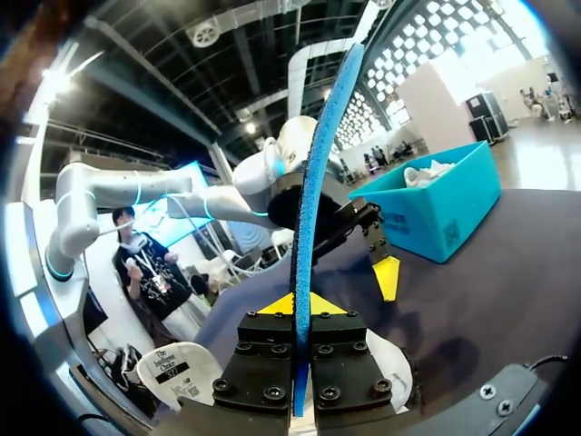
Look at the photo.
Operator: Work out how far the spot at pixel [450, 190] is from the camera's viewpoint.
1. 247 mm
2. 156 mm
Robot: 1
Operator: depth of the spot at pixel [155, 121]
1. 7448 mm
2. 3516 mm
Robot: 2
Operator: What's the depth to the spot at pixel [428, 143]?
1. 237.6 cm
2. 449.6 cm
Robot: 2
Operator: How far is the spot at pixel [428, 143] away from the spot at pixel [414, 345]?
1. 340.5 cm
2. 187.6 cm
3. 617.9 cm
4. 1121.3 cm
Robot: 3
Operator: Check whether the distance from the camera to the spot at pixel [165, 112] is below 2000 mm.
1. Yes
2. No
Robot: 2
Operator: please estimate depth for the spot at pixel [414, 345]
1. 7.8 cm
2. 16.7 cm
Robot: 2
